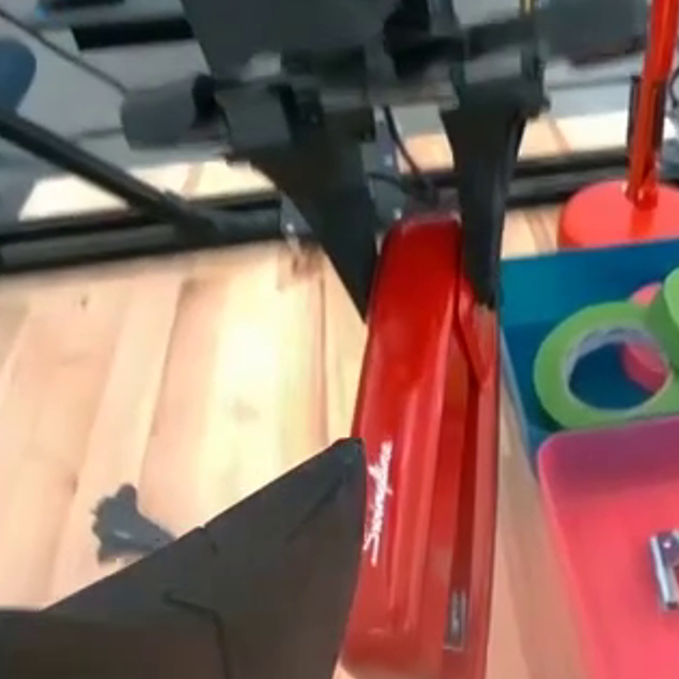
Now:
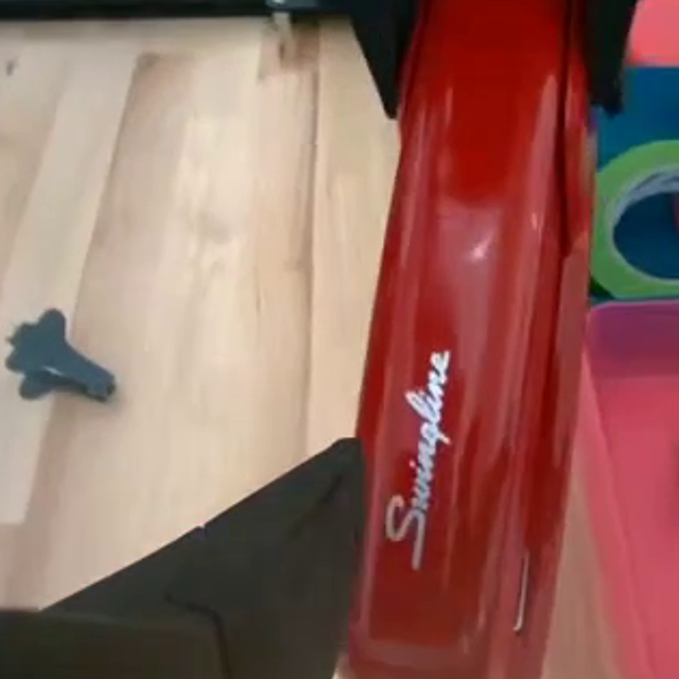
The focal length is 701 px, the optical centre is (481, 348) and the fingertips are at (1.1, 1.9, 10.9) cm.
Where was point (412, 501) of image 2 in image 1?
[372, 526]
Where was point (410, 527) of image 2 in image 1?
[370, 542]
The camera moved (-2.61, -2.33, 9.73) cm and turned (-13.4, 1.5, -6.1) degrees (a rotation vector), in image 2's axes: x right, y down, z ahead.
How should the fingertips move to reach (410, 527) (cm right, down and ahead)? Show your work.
Match in image 1: (370, 542)
Lens distortion: small
With the camera's turn undone = (370, 542) rotated by (13.4, -1.5, 6.1) degrees = (344, 361)
Shift in y = 361 − 527 = -166 px
Pixels from centre = 361 − 348 = 13 px
Depth = (focal length × move down − pixels from centre × move ahead) / shift = (701 × (-2.33) − 13 × 9.73) / (-166) = (-1633.33 − 126.49) / (-166) = -1759.82 / (-166) = 10.6 cm
Right of the camera = (x − centre x) × depth / focal length = (410 − 481) × 10.6 / 701 = -1.1 cm
Down from the camera = (y − centre y) × depth / focal length = (527 − 348) × 10.6 / 701 = 2.7 cm
Offset = (right, down, depth) − fingertips = (-1.1, 2.7, 10.6) − (1.1, 1.9, 10.9) = (-2.2, 0.8, -0.3) cm
Would the fingertips close on that exact spot? maybe
